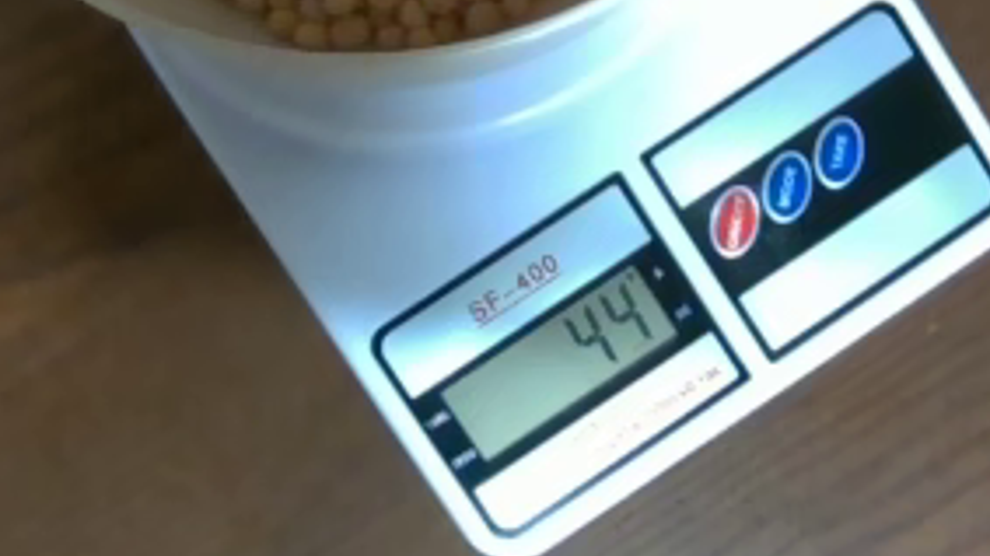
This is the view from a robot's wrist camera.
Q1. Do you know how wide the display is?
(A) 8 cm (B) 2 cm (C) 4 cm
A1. B

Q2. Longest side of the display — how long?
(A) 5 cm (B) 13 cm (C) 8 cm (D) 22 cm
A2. A

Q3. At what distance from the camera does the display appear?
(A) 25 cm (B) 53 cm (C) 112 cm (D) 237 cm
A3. A

